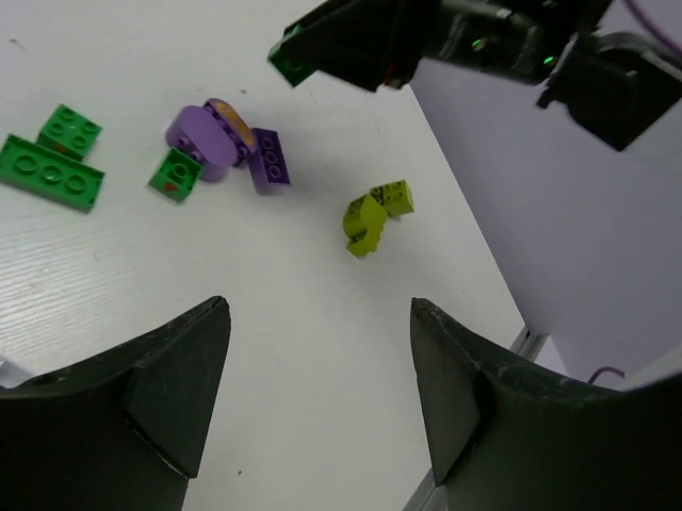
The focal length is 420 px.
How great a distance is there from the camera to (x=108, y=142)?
13.53 inches

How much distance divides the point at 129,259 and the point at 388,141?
0.437m

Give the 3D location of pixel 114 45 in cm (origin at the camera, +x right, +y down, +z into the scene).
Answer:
(-19.8, -19.4, 37.5)

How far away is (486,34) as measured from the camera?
0.973 feet

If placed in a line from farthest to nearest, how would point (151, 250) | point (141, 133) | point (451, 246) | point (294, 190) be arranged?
point (451, 246), point (294, 190), point (141, 133), point (151, 250)

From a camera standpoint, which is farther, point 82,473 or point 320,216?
point 320,216

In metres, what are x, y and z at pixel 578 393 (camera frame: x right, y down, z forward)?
(0.038, 0.021, 0.064)

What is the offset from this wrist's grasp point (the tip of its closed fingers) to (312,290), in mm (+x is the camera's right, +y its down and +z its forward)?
(-16, 16, 294)

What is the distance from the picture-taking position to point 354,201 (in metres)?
0.523

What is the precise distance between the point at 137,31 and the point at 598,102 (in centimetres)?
40.2

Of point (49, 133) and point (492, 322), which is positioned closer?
point (49, 133)

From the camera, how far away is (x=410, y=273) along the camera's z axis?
0.572m

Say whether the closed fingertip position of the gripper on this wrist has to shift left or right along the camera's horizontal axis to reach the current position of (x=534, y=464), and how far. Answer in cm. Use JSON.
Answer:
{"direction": "right", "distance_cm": 3.4}

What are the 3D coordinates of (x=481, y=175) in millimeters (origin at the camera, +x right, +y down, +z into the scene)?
(277, -158, 780)

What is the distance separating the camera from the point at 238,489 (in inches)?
12.94

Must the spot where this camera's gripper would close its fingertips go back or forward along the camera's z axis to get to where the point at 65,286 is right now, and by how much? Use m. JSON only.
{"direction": "forward", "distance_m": 0.142}

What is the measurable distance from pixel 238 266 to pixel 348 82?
0.189 metres

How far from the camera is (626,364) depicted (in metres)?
0.734

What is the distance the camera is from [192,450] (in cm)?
11.2

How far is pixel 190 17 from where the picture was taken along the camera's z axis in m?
0.445

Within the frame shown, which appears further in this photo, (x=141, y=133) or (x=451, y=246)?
(x=451, y=246)

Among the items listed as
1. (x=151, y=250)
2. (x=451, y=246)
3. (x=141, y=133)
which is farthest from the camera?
(x=451, y=246)

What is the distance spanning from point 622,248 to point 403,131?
0.410 m

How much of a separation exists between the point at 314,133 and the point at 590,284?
0.555m

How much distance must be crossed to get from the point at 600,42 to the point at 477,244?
18.66 inches

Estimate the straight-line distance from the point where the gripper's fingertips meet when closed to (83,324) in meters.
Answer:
0.224

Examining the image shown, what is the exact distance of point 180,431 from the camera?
0.340ft
